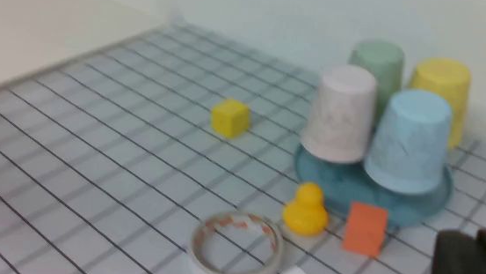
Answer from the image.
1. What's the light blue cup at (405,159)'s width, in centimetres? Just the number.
6
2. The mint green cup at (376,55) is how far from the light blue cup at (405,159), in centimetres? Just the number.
13
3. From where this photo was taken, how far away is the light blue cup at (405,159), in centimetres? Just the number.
48
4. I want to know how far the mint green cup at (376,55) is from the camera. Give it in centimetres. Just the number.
56
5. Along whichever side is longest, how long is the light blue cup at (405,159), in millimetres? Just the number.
97
